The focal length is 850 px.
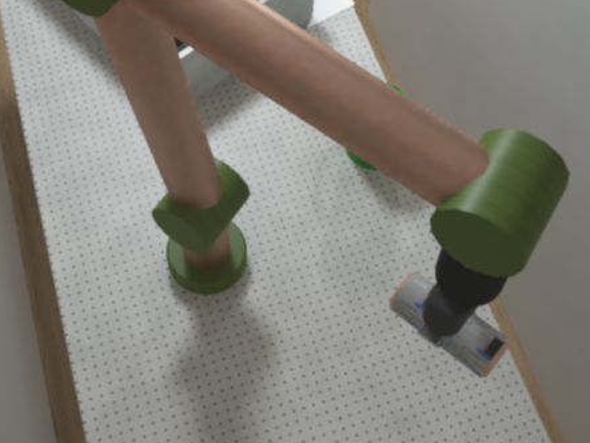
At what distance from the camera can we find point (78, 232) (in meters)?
1.25

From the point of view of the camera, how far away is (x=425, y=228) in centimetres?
127.2

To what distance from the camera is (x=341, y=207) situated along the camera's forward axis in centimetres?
128.3

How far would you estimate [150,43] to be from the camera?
0.81 metres

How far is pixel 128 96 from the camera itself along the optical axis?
0.88 meters

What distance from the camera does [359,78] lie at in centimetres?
70.3

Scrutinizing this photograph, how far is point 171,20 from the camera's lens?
0.72 m

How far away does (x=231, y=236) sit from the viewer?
47.80 inches
